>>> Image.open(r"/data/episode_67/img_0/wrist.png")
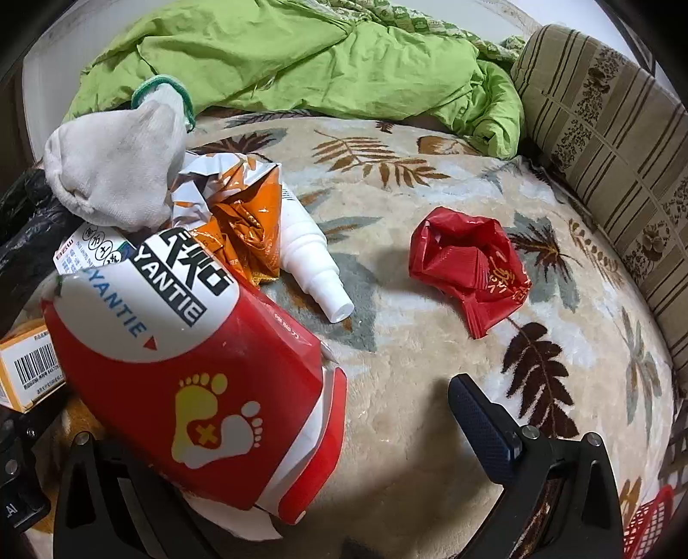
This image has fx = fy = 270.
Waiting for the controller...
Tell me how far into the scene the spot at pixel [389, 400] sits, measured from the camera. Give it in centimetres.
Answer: 10.4 centimetres
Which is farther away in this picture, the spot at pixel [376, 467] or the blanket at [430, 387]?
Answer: The blanket at [430, 387]
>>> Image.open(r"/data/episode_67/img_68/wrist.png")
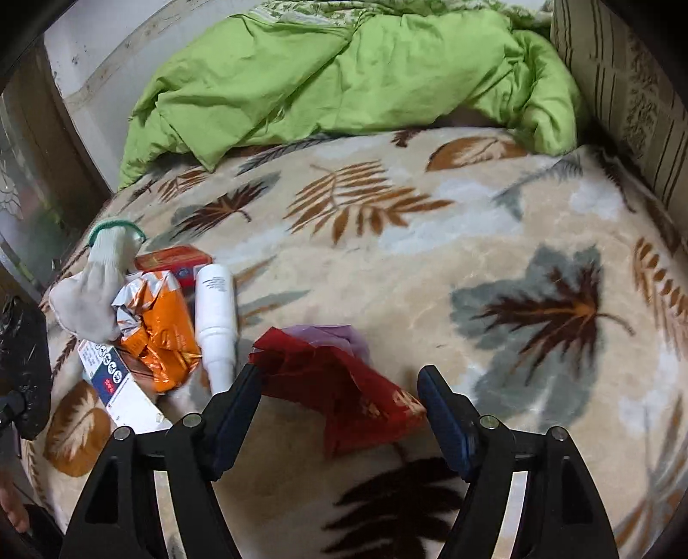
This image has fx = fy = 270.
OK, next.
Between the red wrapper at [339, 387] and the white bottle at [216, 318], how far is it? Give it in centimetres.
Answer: 9.5 centimetres
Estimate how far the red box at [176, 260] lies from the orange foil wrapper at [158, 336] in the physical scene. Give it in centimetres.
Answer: 7.5 centimetres
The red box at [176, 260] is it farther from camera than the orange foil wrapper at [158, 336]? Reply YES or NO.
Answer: YES
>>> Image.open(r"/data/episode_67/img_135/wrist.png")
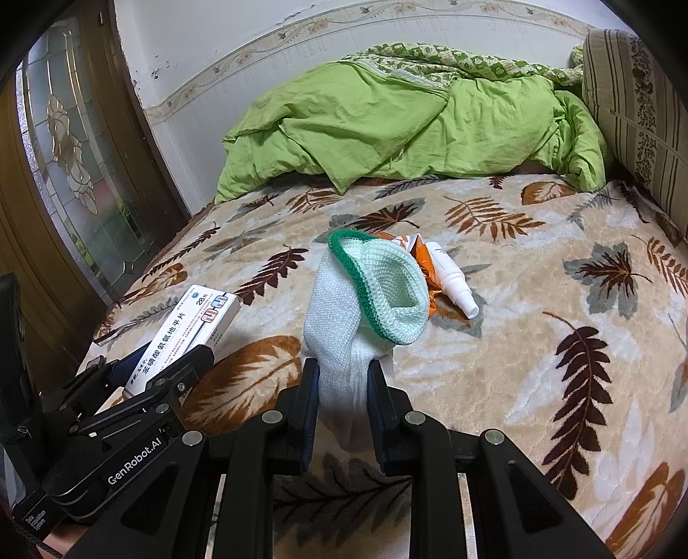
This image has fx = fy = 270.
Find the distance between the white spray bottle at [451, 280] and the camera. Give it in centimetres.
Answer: 23.4 centimetres
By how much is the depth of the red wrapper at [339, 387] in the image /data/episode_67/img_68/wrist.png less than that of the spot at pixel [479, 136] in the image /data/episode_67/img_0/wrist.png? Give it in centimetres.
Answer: 28.0 centimetres
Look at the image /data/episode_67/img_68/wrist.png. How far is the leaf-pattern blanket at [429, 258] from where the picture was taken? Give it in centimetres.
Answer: 17.4 centimetres
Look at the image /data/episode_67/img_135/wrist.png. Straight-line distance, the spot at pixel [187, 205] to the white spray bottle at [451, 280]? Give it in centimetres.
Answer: 119.2 centimetres
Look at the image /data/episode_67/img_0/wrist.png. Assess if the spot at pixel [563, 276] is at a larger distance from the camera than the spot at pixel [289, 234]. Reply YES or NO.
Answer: YES
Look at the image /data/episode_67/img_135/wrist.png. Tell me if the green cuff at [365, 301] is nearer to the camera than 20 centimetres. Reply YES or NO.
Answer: YES
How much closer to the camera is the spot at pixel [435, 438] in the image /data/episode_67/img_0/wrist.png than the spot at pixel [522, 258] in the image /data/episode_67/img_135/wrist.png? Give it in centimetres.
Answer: 15.8 centimetres
